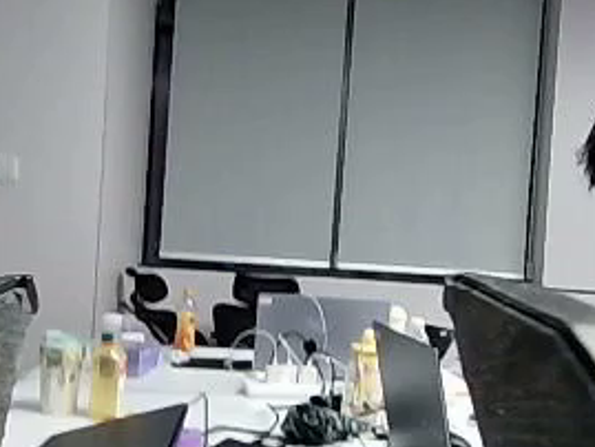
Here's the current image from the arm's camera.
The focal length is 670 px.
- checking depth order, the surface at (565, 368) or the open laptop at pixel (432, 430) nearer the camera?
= surface at (565, 368)
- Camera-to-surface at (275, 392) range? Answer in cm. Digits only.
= 136.9
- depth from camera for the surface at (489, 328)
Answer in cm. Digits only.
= 8.7
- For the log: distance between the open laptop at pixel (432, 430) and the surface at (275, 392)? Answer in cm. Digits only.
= 55.2
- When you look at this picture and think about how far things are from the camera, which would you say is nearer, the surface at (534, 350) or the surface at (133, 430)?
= surface at (534, 350)
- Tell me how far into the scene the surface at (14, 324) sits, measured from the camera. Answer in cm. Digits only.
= 8.8
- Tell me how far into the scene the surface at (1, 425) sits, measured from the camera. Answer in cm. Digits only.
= 8.5
